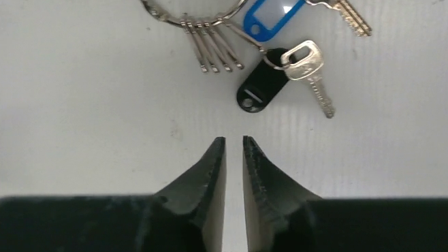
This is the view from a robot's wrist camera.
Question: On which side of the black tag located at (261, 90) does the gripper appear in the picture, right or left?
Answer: Left

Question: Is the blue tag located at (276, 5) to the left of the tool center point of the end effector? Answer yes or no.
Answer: No

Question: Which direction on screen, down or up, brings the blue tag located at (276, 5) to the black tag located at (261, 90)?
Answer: Down

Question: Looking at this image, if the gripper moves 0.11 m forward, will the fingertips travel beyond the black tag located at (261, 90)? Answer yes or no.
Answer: Yes

